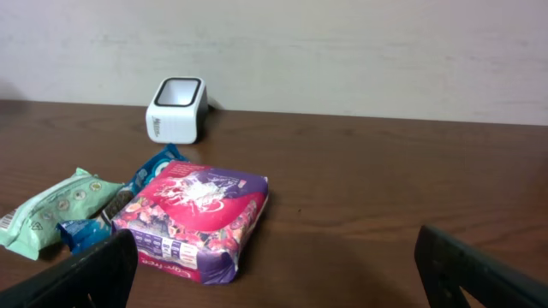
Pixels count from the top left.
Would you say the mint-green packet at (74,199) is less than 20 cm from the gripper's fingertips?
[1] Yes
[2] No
2
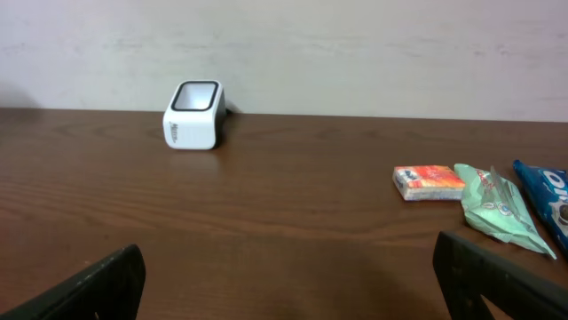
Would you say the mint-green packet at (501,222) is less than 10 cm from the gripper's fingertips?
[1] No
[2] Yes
1
